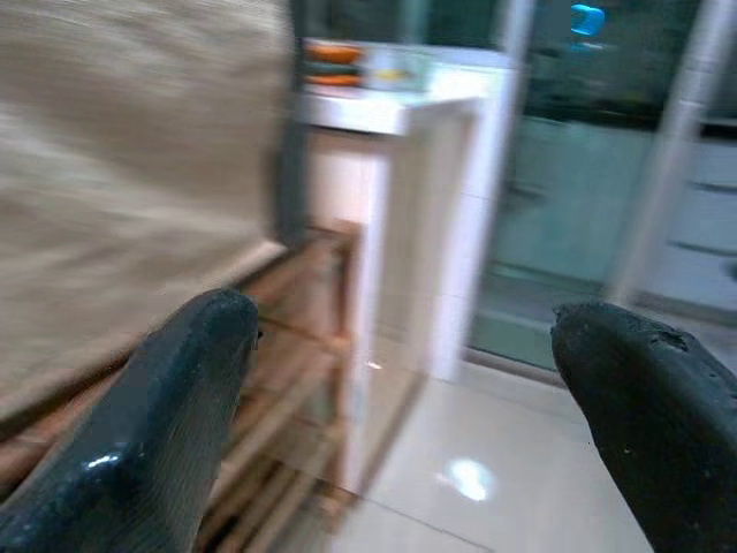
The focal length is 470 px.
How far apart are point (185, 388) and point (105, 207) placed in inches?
10.83

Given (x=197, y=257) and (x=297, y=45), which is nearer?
(x=197, y=257)

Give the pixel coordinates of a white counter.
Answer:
[403, 110]

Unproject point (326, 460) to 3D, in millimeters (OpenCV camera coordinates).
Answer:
(-71, 320, 790)

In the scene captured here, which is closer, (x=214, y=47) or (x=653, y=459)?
(x=653, y=459)

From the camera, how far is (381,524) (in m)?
0.897

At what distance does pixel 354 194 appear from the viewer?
2.135ft

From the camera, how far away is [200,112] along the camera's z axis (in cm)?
34.8

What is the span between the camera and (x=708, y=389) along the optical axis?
0.063 metres

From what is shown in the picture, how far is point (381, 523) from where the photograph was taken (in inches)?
35.41

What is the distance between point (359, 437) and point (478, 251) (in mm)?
546

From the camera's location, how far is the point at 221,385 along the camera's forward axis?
8.3 centimetres

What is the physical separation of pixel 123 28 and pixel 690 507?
1.099 feet

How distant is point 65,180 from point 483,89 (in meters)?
0.933

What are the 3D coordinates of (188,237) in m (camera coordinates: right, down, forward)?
(-0.142, -0.026, 0.368)

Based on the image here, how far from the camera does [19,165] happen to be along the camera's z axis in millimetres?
246

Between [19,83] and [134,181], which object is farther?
[134,181]

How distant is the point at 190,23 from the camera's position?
1.044ft
